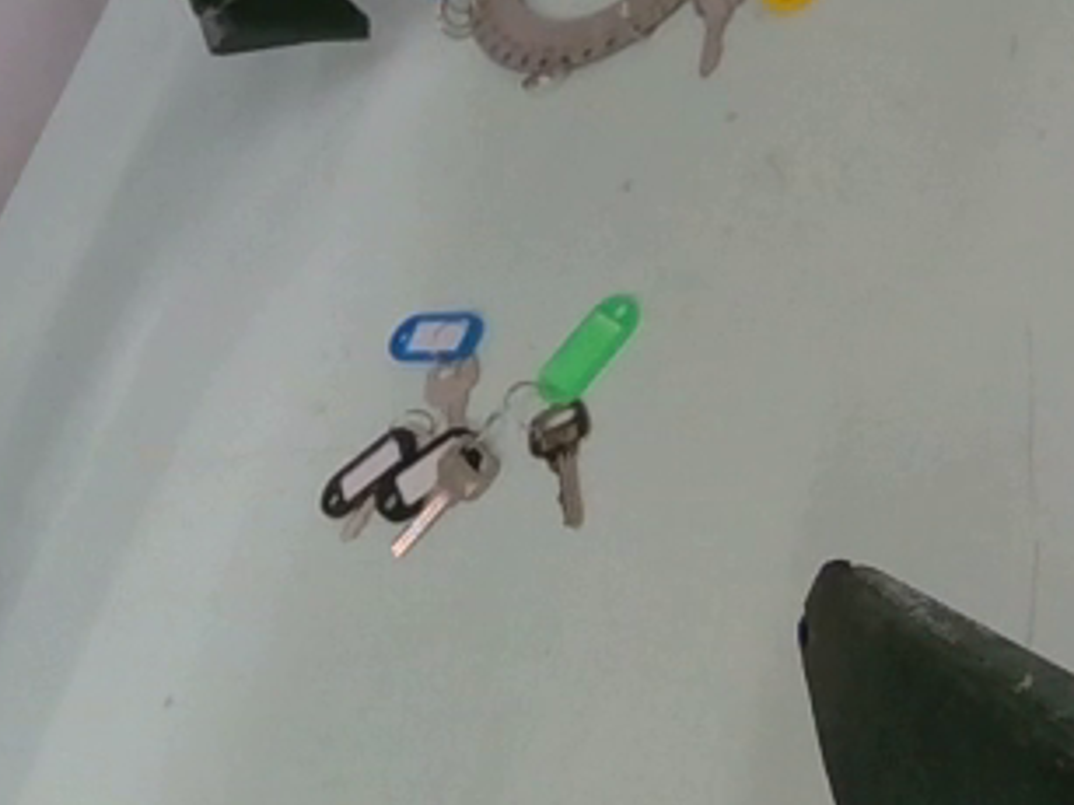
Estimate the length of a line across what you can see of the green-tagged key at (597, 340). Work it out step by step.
Actual size ≈ 4.9 cm
Endpoints: (547, 401), (632, 298)
Size in the image = √((632 - 547)² + (401 - 298)²) = 134 px
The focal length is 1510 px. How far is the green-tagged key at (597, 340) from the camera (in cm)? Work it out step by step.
Depth = focal length · actual size / size in the image = 1510 · 4.9 / 134 = 55.2 cm
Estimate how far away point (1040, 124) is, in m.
0.48
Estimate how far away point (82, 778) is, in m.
0.62
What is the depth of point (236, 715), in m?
0.58
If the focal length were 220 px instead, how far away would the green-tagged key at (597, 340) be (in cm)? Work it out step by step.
Depth = focal length · actual size / size in the image = 220 · 4.9 / 134 = 8.0 cm
